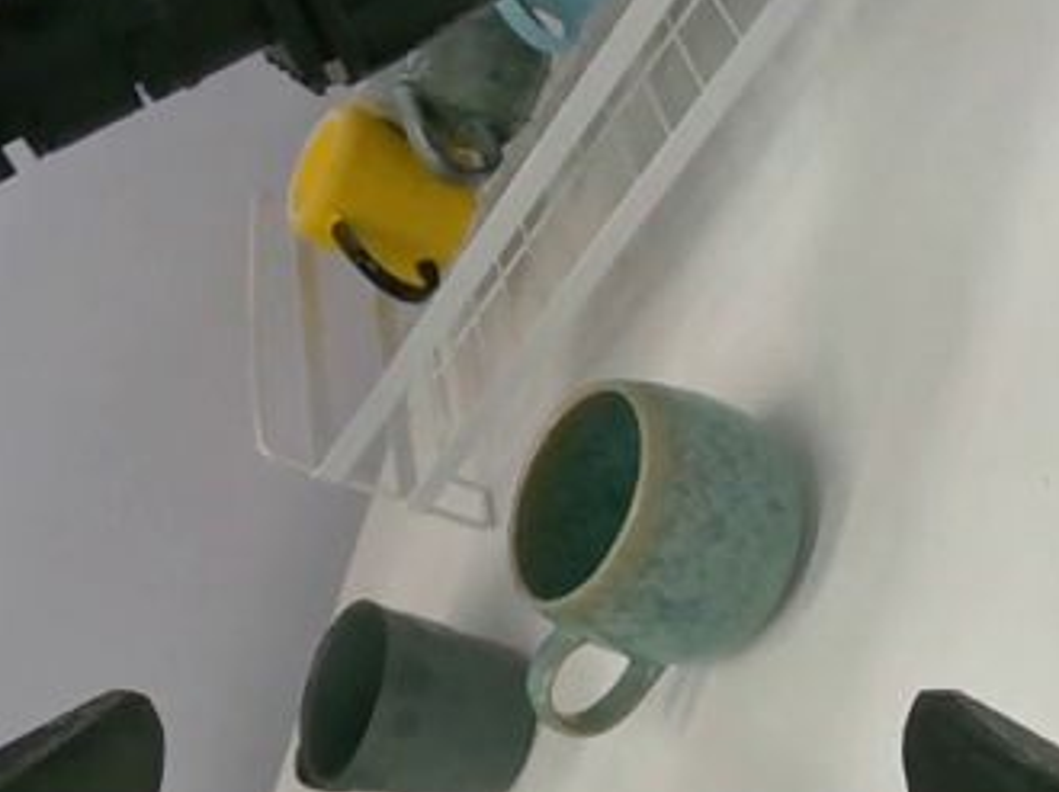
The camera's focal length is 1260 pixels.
Does the light blue cup near (665, 508) have a width larger than 80 millimeters? Answer: Yes
Tell me the distance from the camera to the light blue cup near (665, 508). Answer: 446 millimeters
Find the depth of the yellow cup near (373, 203). Answer: 712 millimeters
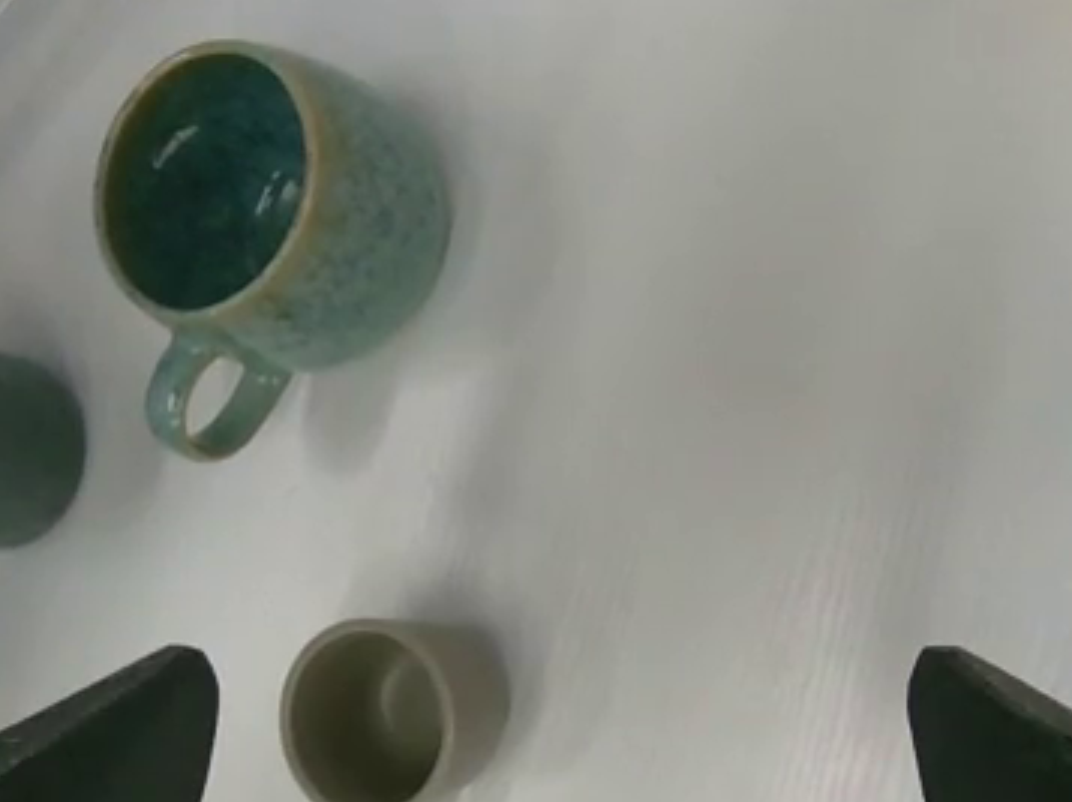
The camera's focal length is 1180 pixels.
Does the teal cup near (211, 196) have a width larger than 50 millimeters? Answer: Yes
Tell me the distance from the camera to the teal cup near (211, 196). Answer: 435 millimeters
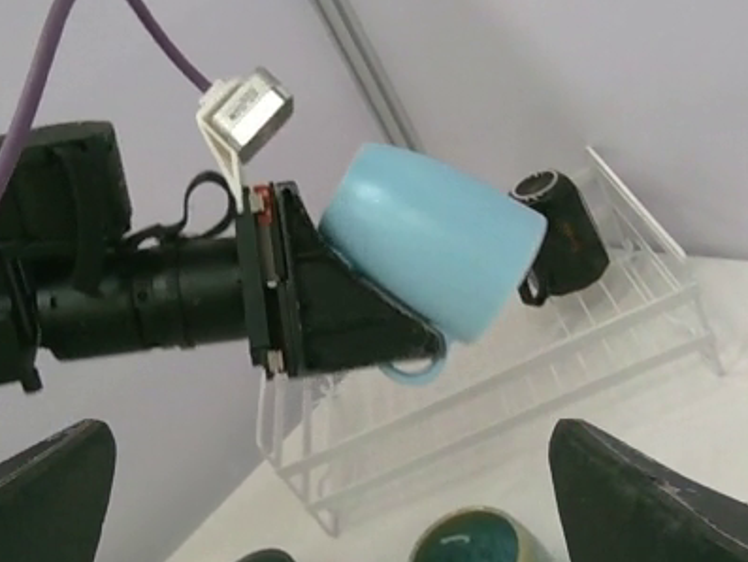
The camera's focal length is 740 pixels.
Tell me the distance from the camera to the light blue cup near (430, 232). Answer: 382 millimeters
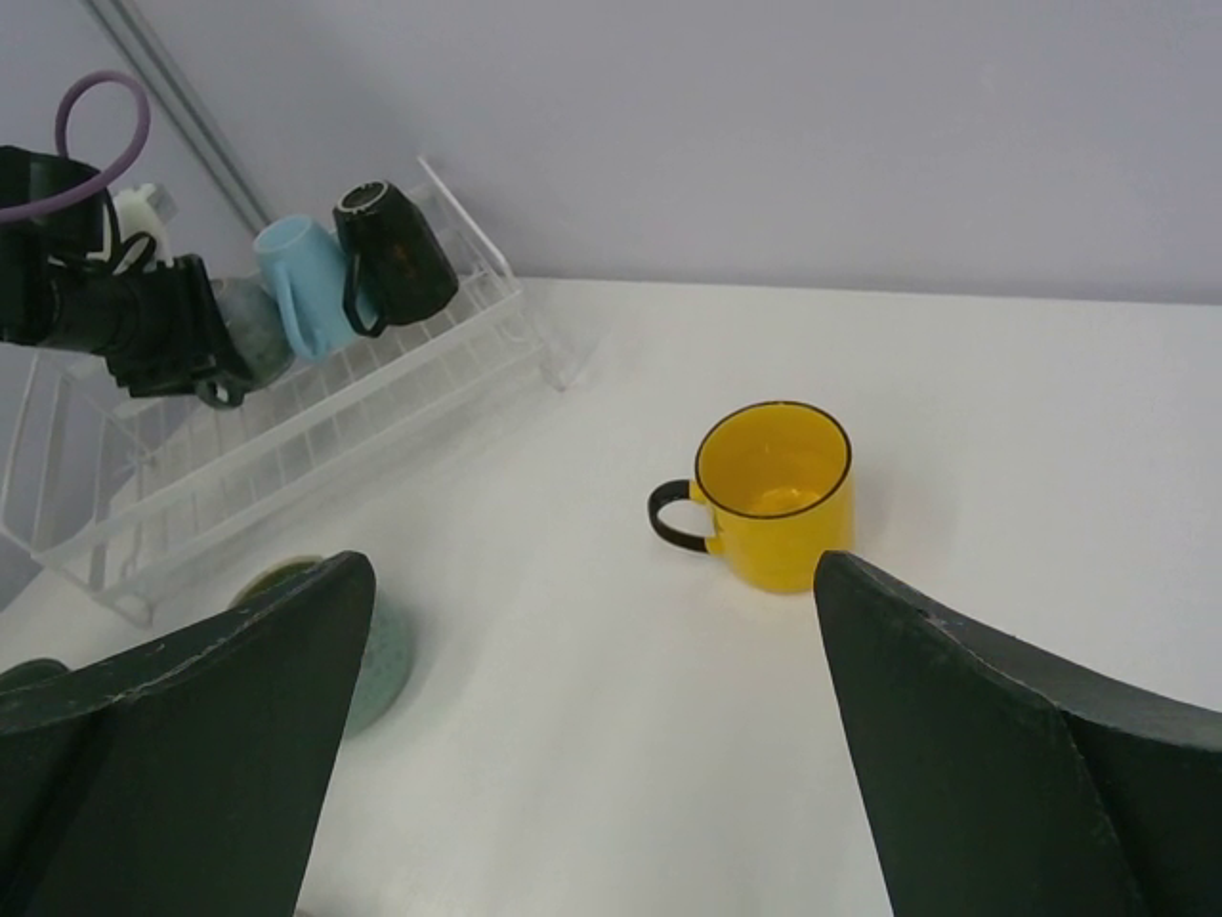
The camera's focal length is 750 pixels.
Tell me the distance from the camera to the yellow mug. Answer: 483 millimeters
